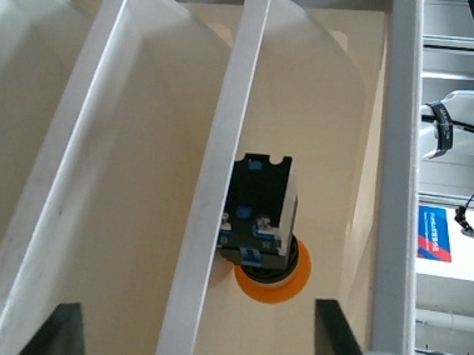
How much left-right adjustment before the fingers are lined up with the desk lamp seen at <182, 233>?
No desk lamp in view, so I can't say.
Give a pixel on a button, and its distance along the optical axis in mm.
<262, 235>, 185 millimetres
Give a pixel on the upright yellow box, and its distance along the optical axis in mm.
I can't tell, because I don't see any upright yellow box.
